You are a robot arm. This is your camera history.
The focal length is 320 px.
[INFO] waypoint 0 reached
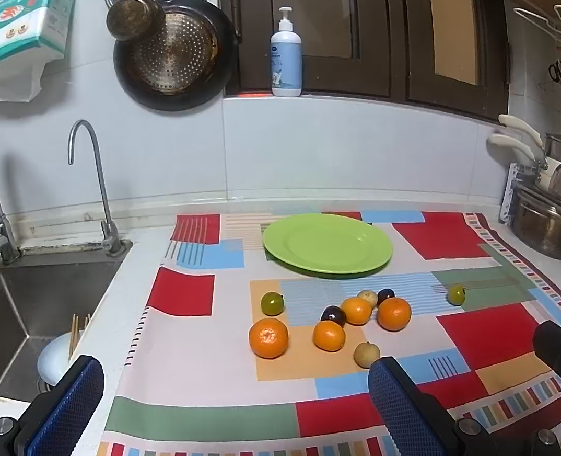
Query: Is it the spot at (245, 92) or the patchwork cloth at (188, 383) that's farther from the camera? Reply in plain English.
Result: Between the spot at (245, 92) and the patchwork cloth at (188, 383), the object deeper in the scene is the spot at (245, 92).
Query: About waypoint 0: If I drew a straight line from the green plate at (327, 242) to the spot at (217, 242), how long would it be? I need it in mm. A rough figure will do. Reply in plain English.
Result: The green plate at (327, 242) and the spot at (217, 242) are 194 mm apart.
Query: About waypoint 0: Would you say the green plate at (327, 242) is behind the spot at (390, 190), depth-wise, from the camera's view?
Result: No
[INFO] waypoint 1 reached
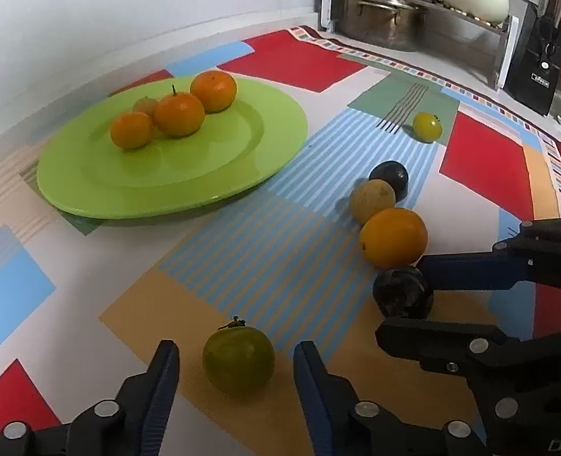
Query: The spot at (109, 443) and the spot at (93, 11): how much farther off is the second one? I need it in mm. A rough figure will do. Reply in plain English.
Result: Depth-wise, the spot at (93, 11) exceeds the spot at (109, 443) by 190 mm.
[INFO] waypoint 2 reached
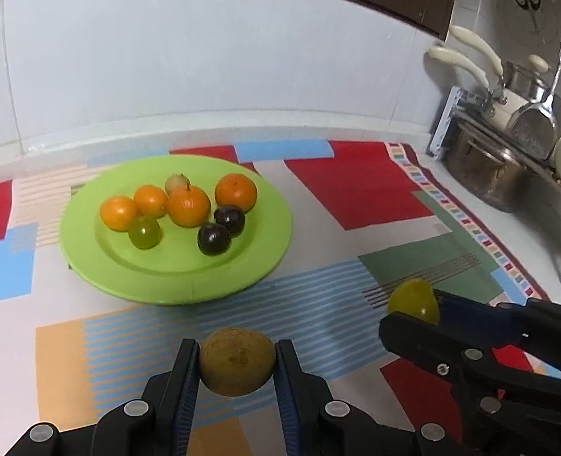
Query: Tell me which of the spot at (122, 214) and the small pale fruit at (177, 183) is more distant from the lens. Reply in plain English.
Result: Looking at the spot at (122, 214) and the small pale fruit at (177, 183), the one further back is the small pale fruit at (177, 183).
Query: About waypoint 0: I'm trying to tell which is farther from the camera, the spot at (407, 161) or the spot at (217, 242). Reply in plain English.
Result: Looking at the spot at (407, 161) and the spot at (217, 242), the one further back is the spot at (407, 161).
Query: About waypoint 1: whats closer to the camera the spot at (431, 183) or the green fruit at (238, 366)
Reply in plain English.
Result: Of the green fruit at (238, 366) and the spot at (431, 183), the one nearer the lens is the green fruit at (238, 366).
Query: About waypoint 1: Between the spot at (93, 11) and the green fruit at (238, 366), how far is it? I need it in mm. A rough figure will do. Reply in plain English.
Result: Measured point to point, the green fruit at (238, 366) and the spot at (93, 11) are 369 mm apart.
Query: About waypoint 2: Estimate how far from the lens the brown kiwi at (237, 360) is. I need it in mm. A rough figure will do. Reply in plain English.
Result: The estimated depth of the brown kiwi at (237, 360) from the camera is 98 mm.
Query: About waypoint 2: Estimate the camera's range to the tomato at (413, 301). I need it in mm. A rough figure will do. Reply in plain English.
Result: The tomato at (413, 301) sits 138 mm from the camera.
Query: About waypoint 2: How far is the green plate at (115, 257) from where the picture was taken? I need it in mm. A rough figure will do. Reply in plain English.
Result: The green plate at (115, 257) appears at a camera distance of 241 mm.
